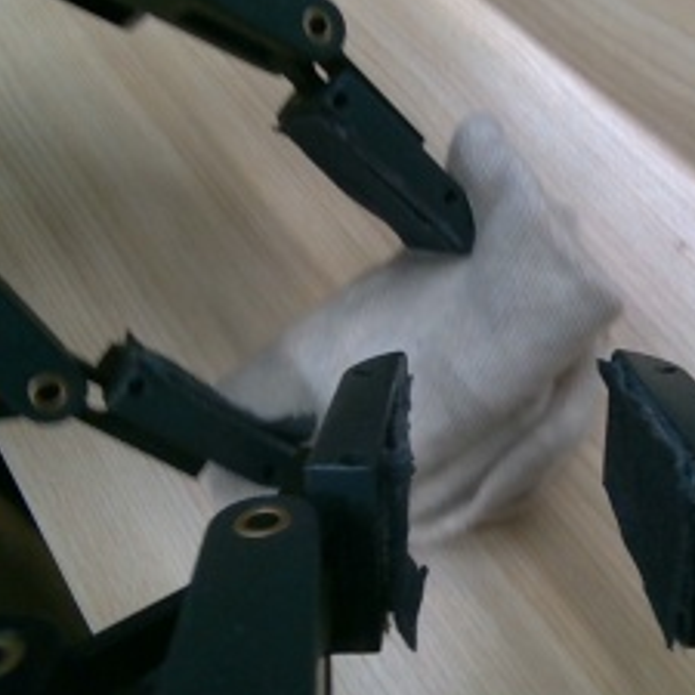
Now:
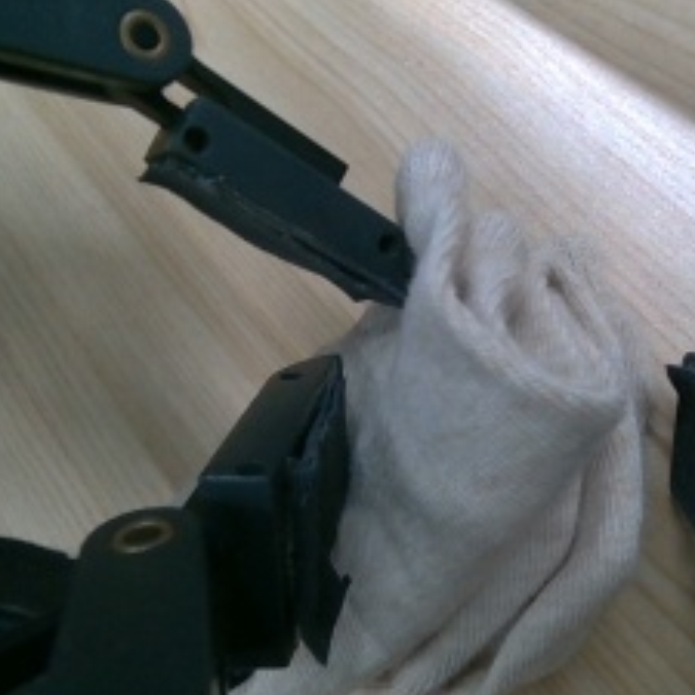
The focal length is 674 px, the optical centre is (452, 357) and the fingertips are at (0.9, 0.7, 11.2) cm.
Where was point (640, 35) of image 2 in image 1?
[618, 65]
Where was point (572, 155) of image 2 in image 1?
[560, 148]
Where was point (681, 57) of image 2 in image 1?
[647, 85]
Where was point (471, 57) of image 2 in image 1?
[487, 65]
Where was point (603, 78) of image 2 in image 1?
[588, 94]
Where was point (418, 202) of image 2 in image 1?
[478, 167]
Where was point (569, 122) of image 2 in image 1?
[560, 123]
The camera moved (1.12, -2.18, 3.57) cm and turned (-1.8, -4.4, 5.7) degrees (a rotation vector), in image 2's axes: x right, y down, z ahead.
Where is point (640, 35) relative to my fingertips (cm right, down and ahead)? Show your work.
Match in image 1: (618, 65)
Lens distortion: small
With the camera's turn undone = (618, 65) rotated by (1.8, 4.4, -5.7) degrees = (645, 15)
Parallax in y = 15 - 35 = -20 px
Pixels from centre = 15 - 357 = -342 px
Depth = (focal length * move down - pixels from centre * move ahead) / parallax = (674 * (-2.18) - (-342) * 3.57) / (-20) = (-1469.32 - (-1220.94)) / (-20) = -248.38 / (-20) = 12.4 cm
Right of the camera = (x - centre x) * depth / focal length = (640 - 452) * 12.4 / 674 = 3.5 cm
Down from the camera = (y - centre y) * depth / focal length = (35 - 357) * 12.4 / 674 = -5.9 cm
Offset = (right, down, depth) - fingertips = (3.5, -5.9, 12.4) - (0.9, 0.7, 11.2) = (2.6, -6.6, 1.2) cm
Between the fingers? no
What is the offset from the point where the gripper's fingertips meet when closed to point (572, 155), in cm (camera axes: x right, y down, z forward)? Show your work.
Match in image 1: (560, 148)
Lens distortion: small
With the camera's turn undone = (560, 148) rotated by (1.8, 4.4, -5.7) degrees = (592, 109)
Parallax in y = 109 - 155 = -46 px
Pixels from centre = 109 - 357 = -248 px
Depth = (focal length * move down - pixels from centre * move ahead) / parallax = (674 * (-2.18) - (-248) * 3.57) / (-46) = (-1469.32 - (-885.36)) / (-46) = -583.96 / (-46) = 12.7 cm
Right of the camera = (x - centre x) * depth / focal length = (572 - 452) * 12.7 / 674 = 2.3 cm
Down from the camera = (y - centre y) * depth / focal length = (155 - 357) * 12.7 / 674 = -3.8 cm
Offset = (right, down, depth) - fingertips = (2.3, -3.8, 12.7) - (0.9, 0.7, 11.2) = (1.4, -4.5, 1.5) cm
Between the fingers? no
